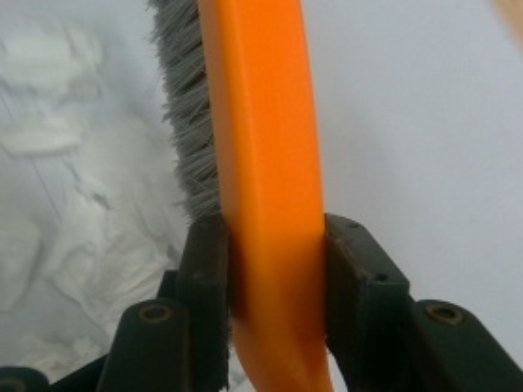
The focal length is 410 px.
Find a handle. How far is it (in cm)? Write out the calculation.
Pixel: (267, 142)
Edge pixels: (231, 232), (323, 220)
Size in the image = √((323 − 231)² + (232 − 220)²) = 93 px
Actual size ≈ 2.1 cm
Depth = focal length × actual size / size in the image = 410 × 2.1 / 93 = 9.3 cm
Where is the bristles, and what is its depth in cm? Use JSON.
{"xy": [182, 104], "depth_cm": 12.9}
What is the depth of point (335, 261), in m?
0.087
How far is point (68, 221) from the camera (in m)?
0.201
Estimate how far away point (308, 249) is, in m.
0.091
